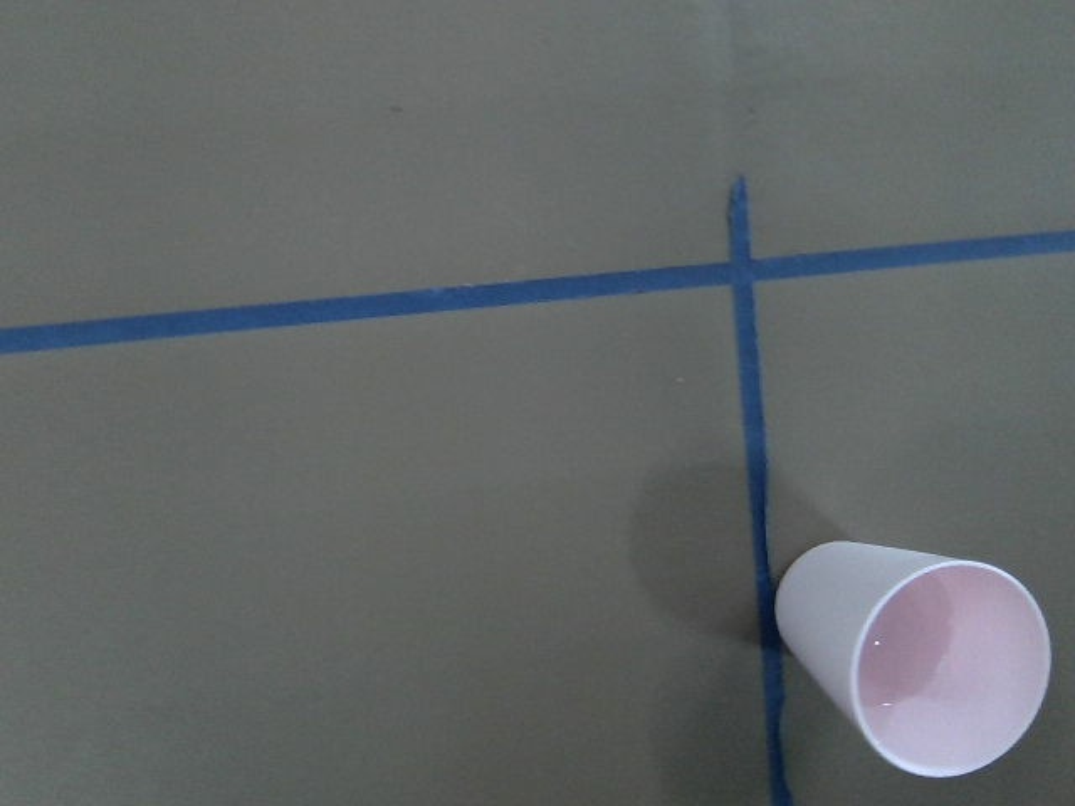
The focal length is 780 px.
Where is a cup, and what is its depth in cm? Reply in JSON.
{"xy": [928, 645], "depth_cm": 33.6}
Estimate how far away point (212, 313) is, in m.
0.315
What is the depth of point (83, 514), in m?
0.311
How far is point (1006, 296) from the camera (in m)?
0.364
